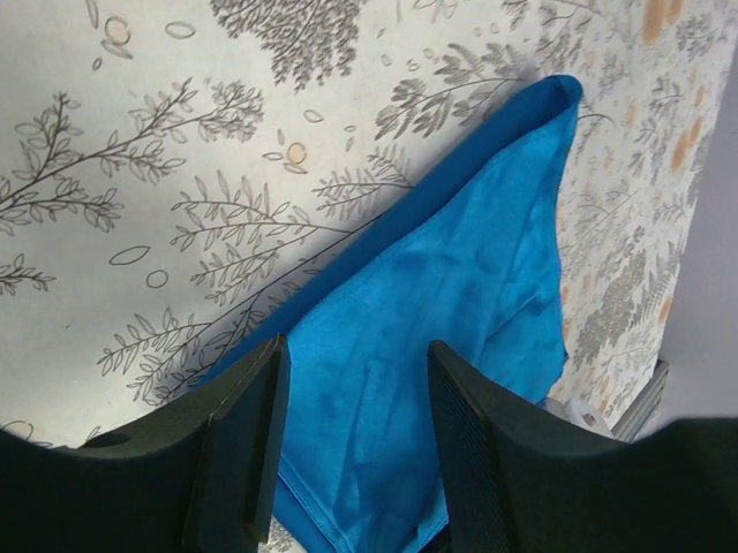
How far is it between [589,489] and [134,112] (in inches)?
5.27

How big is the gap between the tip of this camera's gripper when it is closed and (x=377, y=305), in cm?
6.5

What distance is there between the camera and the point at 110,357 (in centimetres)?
14.4

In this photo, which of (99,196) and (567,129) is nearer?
(99,196)

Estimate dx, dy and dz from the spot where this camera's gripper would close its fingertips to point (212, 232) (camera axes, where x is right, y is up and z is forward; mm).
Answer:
(-45, 34, 7)

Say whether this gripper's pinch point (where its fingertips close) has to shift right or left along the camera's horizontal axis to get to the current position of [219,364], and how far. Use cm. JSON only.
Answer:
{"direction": "left", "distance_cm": 4.8}

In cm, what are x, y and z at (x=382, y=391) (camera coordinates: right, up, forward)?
(0.6, -5.4, 23.1)

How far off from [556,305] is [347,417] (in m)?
0.186

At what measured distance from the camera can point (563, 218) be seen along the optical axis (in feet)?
1.113

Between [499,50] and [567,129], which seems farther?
[567,129]

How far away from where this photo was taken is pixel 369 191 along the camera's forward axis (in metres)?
0.201

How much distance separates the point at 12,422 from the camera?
130 millimetres

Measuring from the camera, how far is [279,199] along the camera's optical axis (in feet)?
0.561

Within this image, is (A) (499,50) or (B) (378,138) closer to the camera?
(B) (378,138)

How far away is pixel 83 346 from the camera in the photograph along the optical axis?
13.8 centimetres

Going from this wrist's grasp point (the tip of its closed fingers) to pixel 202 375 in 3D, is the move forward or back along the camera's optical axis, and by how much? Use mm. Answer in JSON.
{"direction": "forward", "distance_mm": 20}

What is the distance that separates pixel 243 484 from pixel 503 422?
0.161 feet

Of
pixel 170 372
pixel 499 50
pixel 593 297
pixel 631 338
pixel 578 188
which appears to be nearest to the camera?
pixel 170 372

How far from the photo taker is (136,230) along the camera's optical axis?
0.140 metres

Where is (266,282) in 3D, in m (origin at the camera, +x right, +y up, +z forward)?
(-0.037, -0.002, 0.177)

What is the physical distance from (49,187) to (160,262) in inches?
1.42

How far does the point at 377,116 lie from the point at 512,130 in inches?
3.34

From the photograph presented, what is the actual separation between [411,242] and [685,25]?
351mm

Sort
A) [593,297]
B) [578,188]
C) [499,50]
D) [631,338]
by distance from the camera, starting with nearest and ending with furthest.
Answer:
[499,50], [578,188], [593,297], [631,338]

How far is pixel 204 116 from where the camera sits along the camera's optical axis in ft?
0.472

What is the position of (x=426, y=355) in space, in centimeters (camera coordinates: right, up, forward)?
(2.8, -3.9, 24.6)

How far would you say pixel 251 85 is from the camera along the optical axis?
0.497 feet
